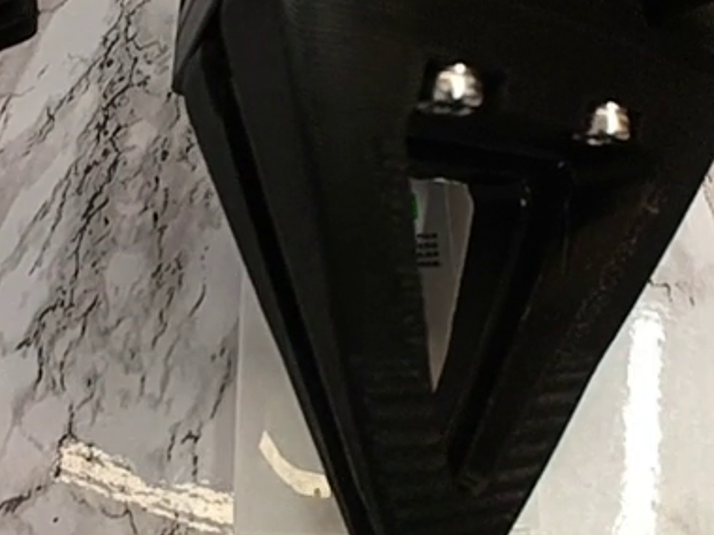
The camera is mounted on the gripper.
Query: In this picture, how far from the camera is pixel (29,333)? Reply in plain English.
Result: In this image, the depth of pixel (29,333) is roughly 13.7 cm.
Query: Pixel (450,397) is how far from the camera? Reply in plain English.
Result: Seen from the camera, pixel (450,397) lies at a depth of 8.9 cm.
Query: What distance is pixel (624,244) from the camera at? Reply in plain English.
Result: The z-distance from the camera to pixel (624,244) is 7.5 cm.
